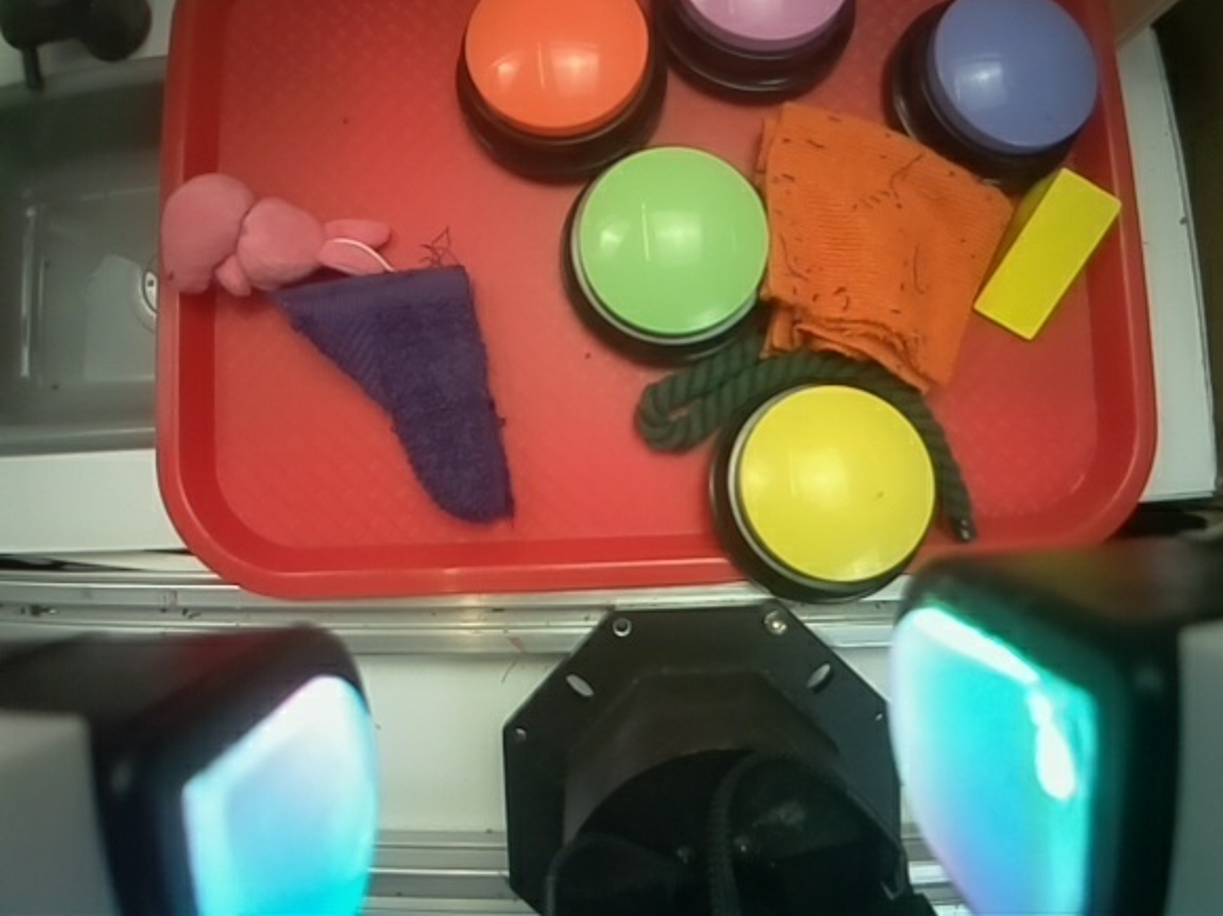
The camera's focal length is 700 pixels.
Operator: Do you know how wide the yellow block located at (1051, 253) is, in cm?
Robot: Approx. 3.7 centimetres.
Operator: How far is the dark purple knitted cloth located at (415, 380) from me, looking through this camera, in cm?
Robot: Approx. 27.7 centimetres.
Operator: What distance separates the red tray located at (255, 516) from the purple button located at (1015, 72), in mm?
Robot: Approx. 368 millimetres.
